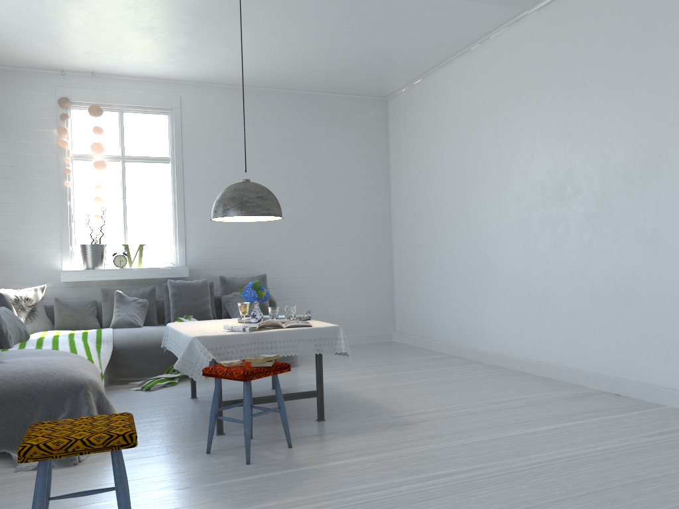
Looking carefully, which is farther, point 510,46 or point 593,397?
point 510,46

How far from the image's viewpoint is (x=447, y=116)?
7362 mm

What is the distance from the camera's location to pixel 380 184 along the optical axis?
8857 millimetres

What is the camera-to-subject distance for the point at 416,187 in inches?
321

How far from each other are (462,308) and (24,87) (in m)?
5.95

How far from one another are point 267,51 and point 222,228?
2.42 meters

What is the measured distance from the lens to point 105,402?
4.11m

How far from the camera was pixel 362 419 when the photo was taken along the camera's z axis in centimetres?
447

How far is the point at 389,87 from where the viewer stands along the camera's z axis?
330 inches

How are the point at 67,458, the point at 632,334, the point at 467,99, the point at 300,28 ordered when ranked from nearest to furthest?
the point at 67,458 < the point at 632,334 < the point at 300,28 < the point at 467,99

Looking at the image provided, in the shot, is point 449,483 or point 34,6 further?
point 34,6

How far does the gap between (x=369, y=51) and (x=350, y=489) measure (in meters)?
5.31

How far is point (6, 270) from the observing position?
7004 millimetres

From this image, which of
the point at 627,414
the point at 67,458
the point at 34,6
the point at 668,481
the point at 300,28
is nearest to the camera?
the point at 668,481

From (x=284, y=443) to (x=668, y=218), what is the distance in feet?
11.0

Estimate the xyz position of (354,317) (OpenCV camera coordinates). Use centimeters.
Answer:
(22, 77, 867)

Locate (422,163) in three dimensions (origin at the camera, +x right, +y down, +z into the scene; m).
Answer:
(1.13, -1.38, 7.97)

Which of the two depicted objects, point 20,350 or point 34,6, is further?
point 34,6

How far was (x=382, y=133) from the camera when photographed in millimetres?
8882

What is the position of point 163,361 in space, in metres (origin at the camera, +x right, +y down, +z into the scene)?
(-1.89, 1.04, 6.32)

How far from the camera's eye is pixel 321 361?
4.47 meters

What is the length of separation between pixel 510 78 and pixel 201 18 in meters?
3.25

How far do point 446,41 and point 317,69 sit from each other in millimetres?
1693
